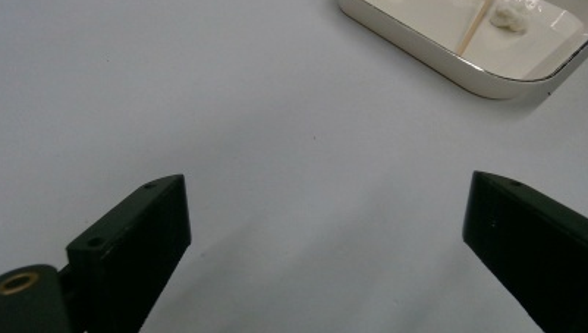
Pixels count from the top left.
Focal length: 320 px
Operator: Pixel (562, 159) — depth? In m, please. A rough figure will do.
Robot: 0.16 meters
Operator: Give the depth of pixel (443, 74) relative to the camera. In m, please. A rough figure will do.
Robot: 0.18 meters
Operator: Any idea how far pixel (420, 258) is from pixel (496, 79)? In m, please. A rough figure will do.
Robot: 0.10 meters
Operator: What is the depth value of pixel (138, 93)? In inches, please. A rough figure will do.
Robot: 6 inches
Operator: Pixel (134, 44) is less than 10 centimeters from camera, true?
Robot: no
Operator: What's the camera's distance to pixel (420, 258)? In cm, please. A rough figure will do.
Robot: 12 centimeters
